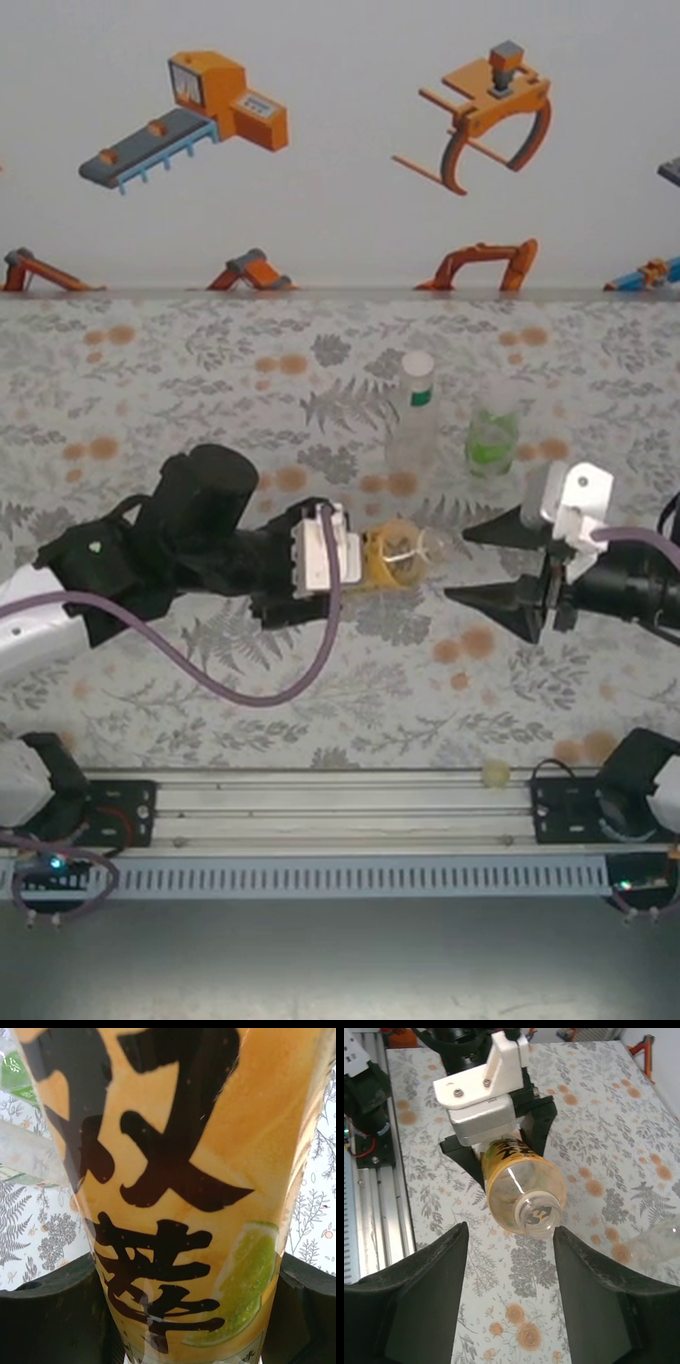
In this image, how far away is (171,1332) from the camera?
8.0 cm

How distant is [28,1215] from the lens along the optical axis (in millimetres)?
449

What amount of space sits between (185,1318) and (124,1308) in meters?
0.018

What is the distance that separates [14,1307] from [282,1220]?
0.057m

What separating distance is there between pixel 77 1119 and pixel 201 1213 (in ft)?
0.100

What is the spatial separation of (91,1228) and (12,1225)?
0.446 metres

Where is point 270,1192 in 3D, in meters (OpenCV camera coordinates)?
(0.022, -0.001, 0.059)

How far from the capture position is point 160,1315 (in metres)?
0.077

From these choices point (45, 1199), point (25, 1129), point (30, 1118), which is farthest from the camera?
point (30, 1118)

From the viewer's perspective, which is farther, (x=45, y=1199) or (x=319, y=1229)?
(x=45, y=1199)

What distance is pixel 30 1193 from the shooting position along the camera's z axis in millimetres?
453

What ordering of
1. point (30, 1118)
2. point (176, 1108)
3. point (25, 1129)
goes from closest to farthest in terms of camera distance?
point (176, 1108) → point (25, 1129) → point (30, 1118)

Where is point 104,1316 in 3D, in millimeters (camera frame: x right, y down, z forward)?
(-20, 38, 92)

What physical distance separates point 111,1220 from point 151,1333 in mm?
40

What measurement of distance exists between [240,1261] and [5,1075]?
37.5cm

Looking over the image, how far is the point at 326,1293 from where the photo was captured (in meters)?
0.064

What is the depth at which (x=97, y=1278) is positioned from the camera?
8.9 centimetres

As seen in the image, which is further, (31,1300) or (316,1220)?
(316,1220)

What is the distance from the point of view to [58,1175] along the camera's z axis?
0.414m

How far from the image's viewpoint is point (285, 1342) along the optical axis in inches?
3.25

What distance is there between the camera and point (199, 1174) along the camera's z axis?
55 mm

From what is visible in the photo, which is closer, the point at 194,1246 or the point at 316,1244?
the point at 194,1246

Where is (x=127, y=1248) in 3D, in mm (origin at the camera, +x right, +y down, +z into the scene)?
(-9, 12, 68)
